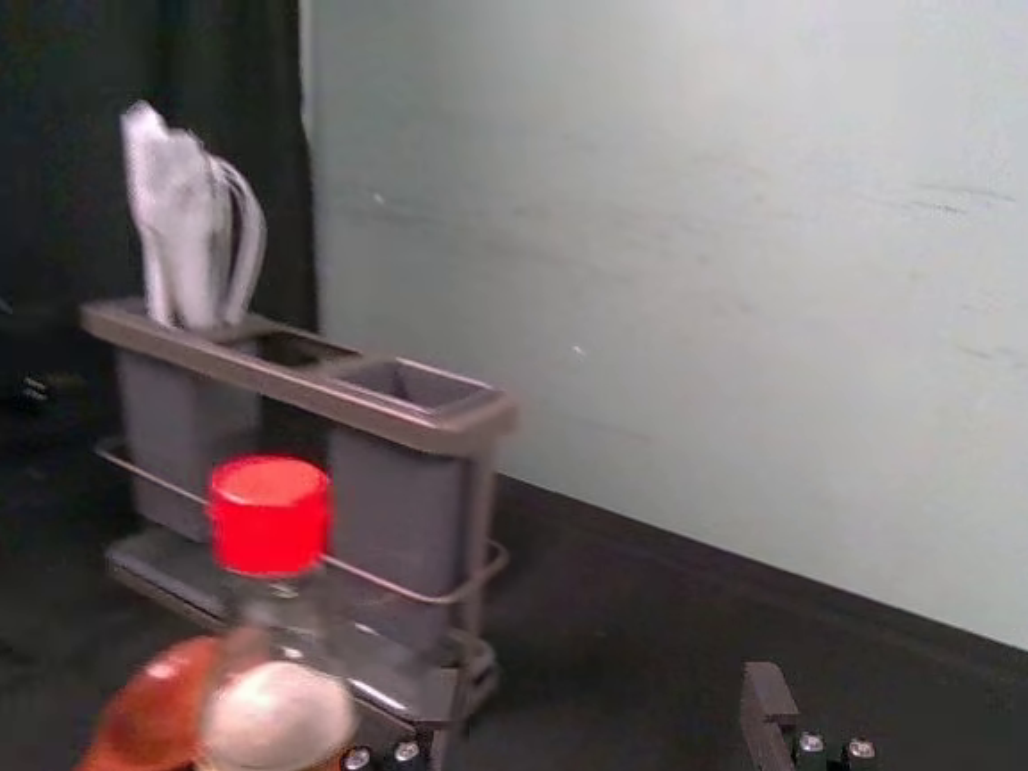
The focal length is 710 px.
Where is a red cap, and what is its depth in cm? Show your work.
Location: (266, 498)
Edge pixels: (209, 515), (329, 515)
Apparent size = 329 - 209 = 120 px
Real size ~ 3.0 cm
Depth = focal length * real size / apparent size = 710 * 3.0 / 120 = 17.8 cm
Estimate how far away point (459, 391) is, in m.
0.319
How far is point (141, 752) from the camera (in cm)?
29.1
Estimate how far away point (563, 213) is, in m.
0.821
